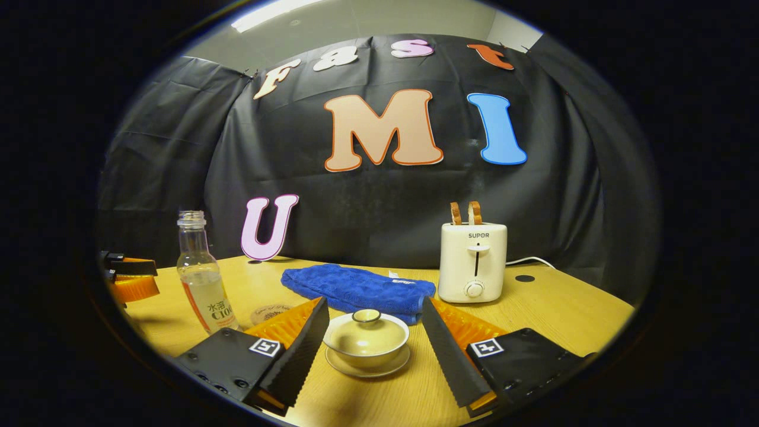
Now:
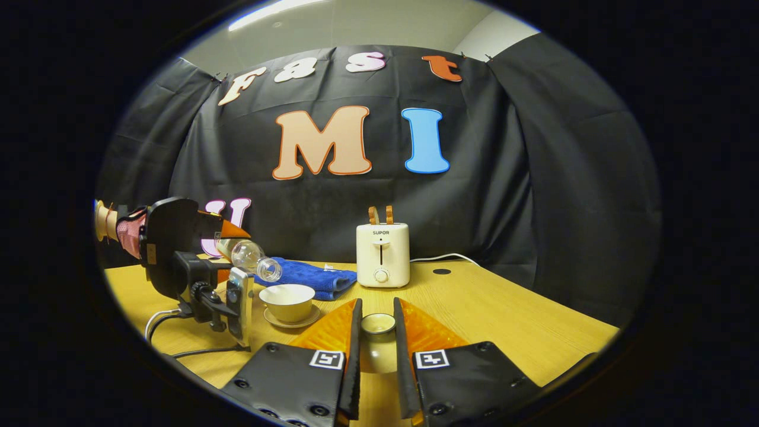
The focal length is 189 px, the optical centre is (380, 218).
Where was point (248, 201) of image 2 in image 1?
[295, 198]
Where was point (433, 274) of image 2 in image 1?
[517, 282]
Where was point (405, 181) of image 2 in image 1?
[481, 173]
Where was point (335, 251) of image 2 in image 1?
[398, 254]
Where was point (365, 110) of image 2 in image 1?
[427, 94]
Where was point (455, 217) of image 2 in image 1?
[535, 215]
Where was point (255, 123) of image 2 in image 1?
[298, 112]
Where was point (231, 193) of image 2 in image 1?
[275, 189]
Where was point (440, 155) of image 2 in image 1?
[516, 144]
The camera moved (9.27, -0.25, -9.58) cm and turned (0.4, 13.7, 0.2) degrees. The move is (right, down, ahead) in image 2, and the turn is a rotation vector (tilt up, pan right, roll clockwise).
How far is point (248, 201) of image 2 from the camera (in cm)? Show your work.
Match in image 1: (295, 198)
Lens distortion: too large to triangulate
Depth by eye ≈ 67.5 cm
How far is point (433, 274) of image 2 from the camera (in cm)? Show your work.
Match in image 1: (517, 282)
Lens distortion: too large to triangulate
Depth by eye ≈ 52.3 cm
